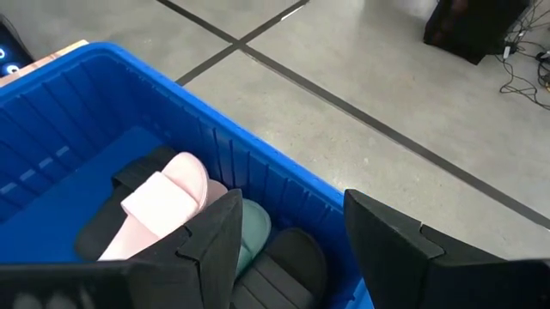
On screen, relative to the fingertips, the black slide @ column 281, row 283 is lower.
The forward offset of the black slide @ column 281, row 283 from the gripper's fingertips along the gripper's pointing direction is 16.9 cm.
